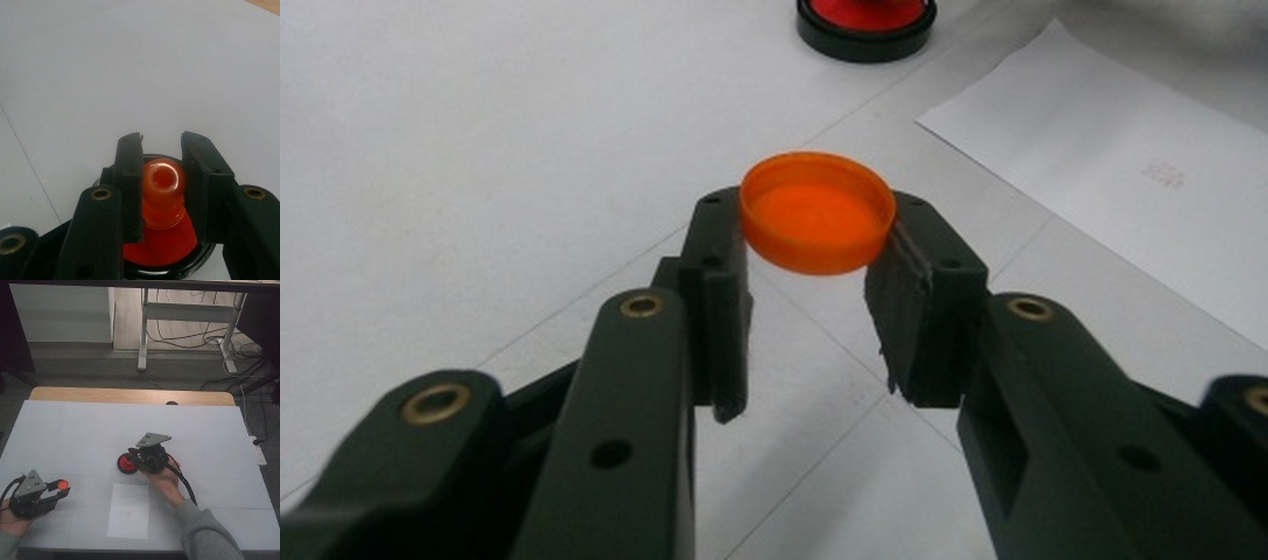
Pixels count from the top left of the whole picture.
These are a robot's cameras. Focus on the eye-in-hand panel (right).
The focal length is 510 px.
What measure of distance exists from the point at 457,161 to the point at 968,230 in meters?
0.20

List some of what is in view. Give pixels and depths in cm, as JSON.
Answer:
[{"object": "shallow round orange plastic cap", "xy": [819, 210], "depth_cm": 10.9}]

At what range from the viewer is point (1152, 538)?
1.77 inches

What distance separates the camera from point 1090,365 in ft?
0.22

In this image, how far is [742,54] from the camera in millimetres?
245

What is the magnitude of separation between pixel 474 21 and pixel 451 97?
0.06m

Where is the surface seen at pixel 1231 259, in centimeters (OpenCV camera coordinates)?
(16.3, -0.7, 17.9)

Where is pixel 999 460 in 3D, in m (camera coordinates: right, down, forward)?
(0.033, 0.027, 0.074)

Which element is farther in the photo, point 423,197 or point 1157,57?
point 1157,57

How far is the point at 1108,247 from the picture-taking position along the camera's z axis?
0.18 metres

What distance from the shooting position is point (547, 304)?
16.8 centimetres

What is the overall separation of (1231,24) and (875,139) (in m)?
0.21

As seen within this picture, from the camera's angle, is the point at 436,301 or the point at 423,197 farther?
the point at 423,197

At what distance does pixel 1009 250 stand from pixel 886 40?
0.12m

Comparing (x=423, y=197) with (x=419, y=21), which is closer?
(x=423, y=197)

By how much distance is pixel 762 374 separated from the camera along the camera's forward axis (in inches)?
6.12

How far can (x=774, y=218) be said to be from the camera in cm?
10.8

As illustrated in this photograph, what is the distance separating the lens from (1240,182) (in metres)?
0.20
